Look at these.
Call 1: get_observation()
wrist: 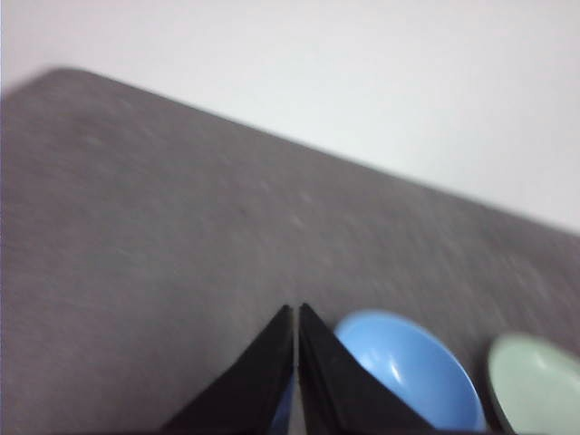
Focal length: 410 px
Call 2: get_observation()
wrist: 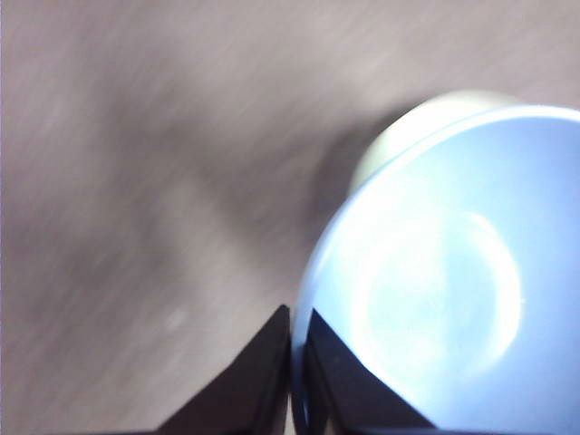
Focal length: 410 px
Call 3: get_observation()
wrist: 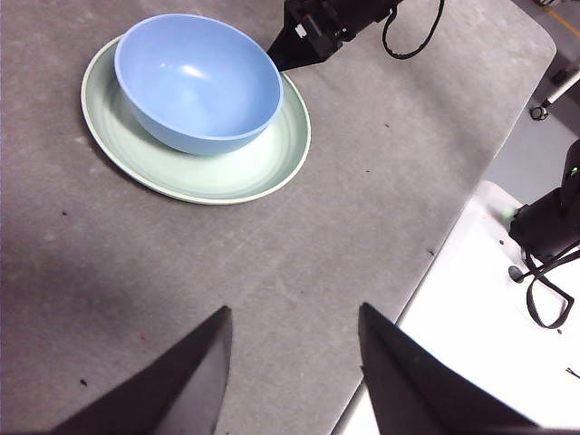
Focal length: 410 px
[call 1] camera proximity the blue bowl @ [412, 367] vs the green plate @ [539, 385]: The blue bowl.
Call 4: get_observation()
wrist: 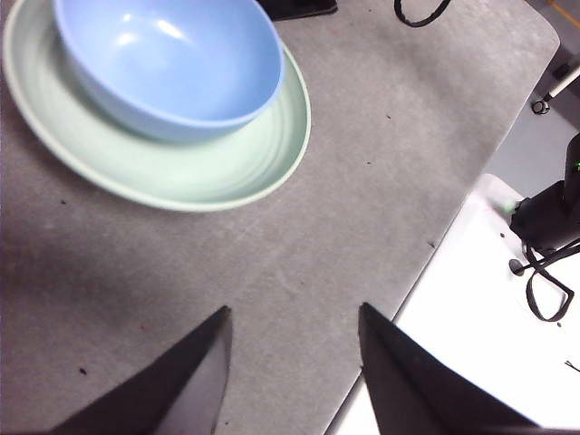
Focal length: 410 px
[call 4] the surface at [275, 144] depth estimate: 39.6 centimetres.
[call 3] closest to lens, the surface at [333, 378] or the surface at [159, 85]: The surface at [333, 378].
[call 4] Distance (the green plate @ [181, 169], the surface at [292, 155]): 10.1 centimetres.
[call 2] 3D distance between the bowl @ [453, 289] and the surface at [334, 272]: 5.0 centimetres.
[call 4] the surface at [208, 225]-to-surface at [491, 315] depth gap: 6.6 centimetres.
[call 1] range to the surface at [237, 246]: 47.3 centimetres.
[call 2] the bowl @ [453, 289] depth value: 15.7 centimetres.
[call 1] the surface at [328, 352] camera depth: 9.1 centimetres.
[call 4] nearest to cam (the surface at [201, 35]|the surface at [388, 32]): The surface at [201, 35].
